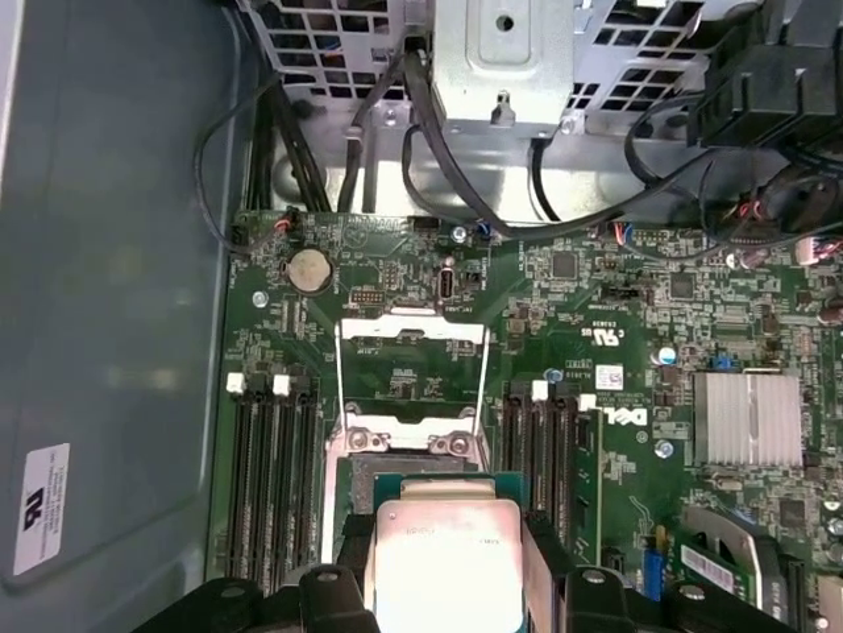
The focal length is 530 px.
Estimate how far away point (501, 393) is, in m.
0.247
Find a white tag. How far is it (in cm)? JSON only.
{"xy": [45, 471], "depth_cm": 13.4}
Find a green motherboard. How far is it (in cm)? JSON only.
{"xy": [581, 352], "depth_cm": 25.0}
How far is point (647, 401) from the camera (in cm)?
24.8
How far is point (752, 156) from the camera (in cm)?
24.6
